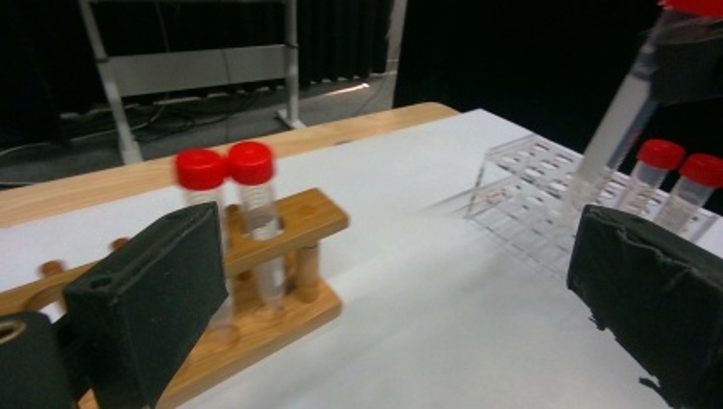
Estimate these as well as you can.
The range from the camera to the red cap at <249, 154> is 16 centimetres.
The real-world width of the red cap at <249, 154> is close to 2 centimetres.
